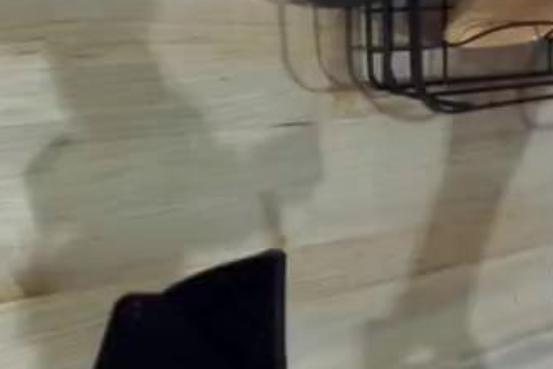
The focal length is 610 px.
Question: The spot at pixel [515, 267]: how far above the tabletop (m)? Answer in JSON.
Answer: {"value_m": 0.000}

